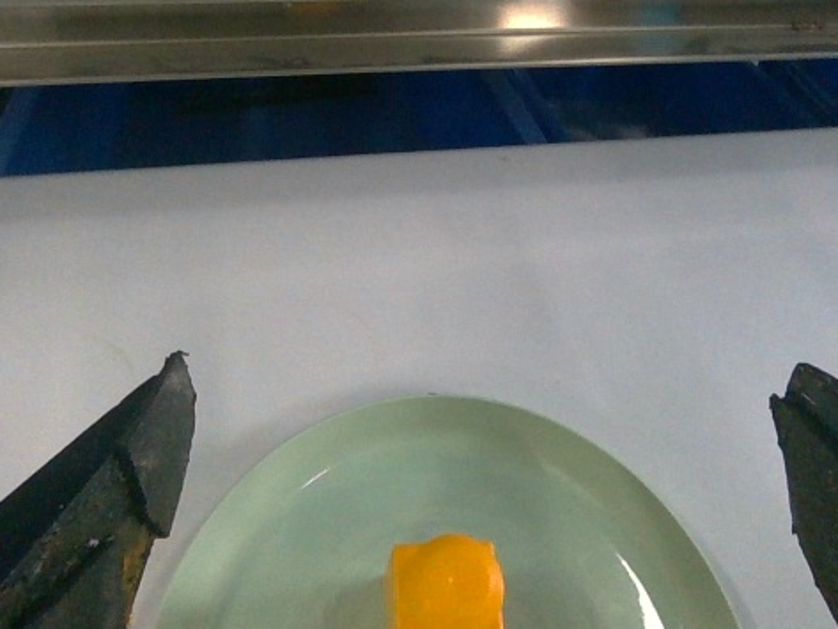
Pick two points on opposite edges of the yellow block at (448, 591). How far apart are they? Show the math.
Actual span: about 3.1 cm
Edges: (388, 591), (504, 591)
Span in pixels = 504 - 388 = 116 px
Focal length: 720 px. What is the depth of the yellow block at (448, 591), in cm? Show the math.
Distance from the camera = focal length * actual span / span in pixels = 720 * 3.1 / 116 = 19.2 cm
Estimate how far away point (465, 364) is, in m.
0.30
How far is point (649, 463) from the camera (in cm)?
28.1
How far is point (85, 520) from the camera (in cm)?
7.5
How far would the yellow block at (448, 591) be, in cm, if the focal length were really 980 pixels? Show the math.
Distance from the camera = focal length * actual span / span in pixels = 980 * 3.1 / 116 = 26.2 cm
